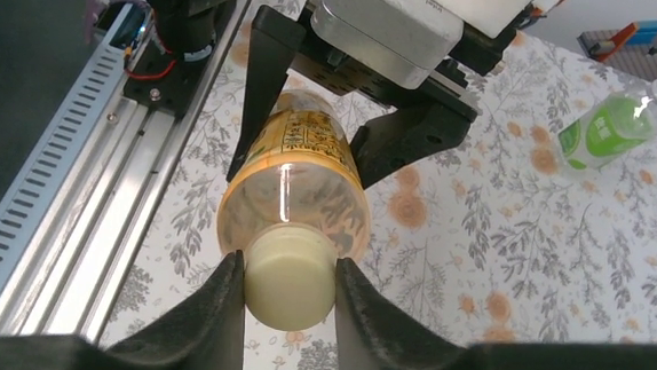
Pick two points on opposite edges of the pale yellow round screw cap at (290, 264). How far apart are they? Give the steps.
Physical span ≈ 3.4 cm
Opposite edges: (290, 222), (290, 330)
Span in pixels = 330 - 222 = 108 px
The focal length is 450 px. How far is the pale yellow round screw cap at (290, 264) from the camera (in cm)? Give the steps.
Distance = focal length * physical span / span in pixels = 450 * 3.4 / 108 = 14.2 cm
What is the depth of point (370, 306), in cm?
10.0
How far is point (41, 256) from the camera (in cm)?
40.4
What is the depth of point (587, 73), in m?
0.680
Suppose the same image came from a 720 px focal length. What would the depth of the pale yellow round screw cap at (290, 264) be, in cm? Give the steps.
Distance = focal length * physical span / span in pixels = 720 * 3.4 / 108 = 22.7 cm
